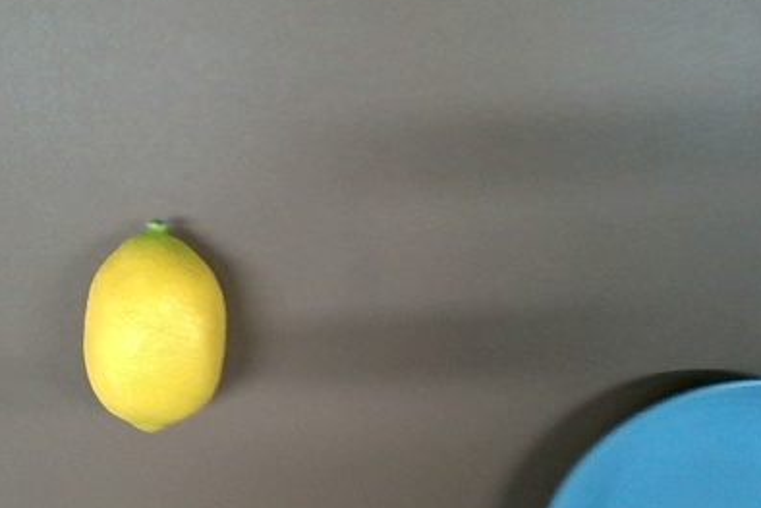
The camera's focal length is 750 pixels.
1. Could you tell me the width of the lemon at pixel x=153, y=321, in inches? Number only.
2.9
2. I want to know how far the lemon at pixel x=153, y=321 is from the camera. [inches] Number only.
12.3
